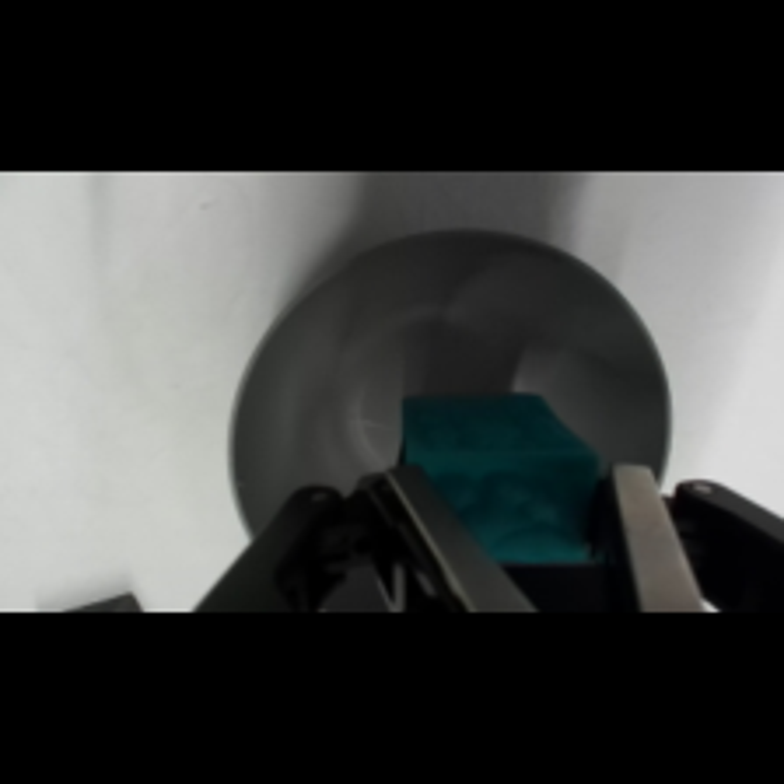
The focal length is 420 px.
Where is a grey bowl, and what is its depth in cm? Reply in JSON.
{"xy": [323, 393], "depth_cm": 21.0}
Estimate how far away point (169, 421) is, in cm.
21.6
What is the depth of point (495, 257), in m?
0.168
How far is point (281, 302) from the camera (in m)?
0.205
